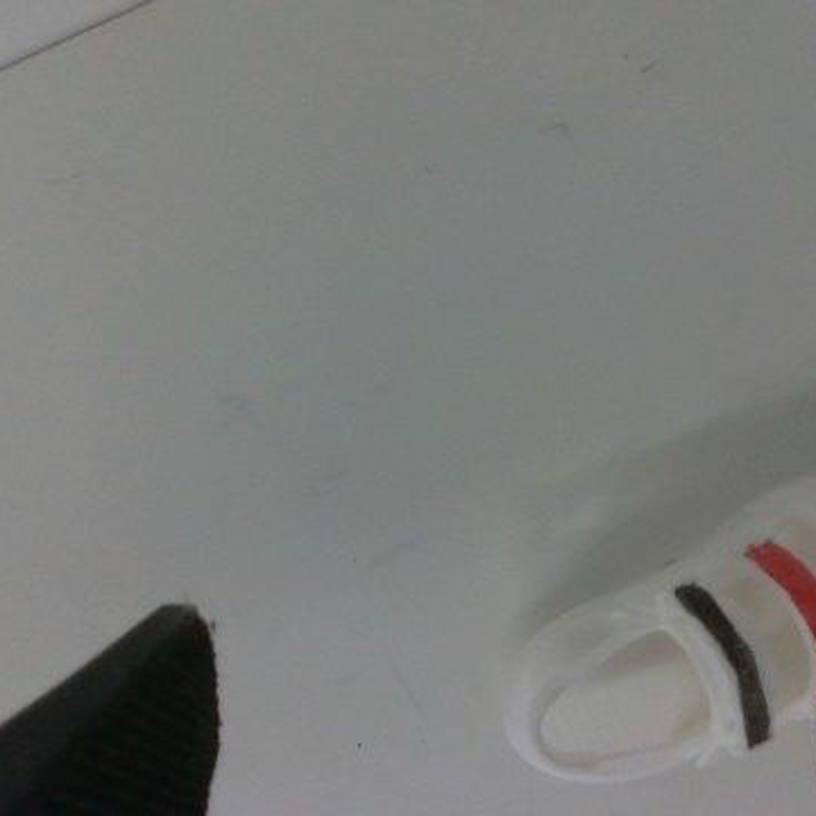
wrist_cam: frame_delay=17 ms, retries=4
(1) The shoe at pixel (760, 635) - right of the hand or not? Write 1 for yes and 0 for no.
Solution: 1
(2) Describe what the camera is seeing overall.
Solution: A pale, mostly bare surface with a few faint scuffs fills the view. A small white shoe with coloured bands is partly cut off at the lower right, and a dark gripper finger pokes in at the lower left.
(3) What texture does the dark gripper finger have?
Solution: Fine parallel ridges
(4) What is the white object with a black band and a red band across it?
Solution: A shoe
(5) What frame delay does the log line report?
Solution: The log line reports a frame delay of 17 ms.
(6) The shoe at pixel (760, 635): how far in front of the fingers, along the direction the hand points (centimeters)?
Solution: 11.8
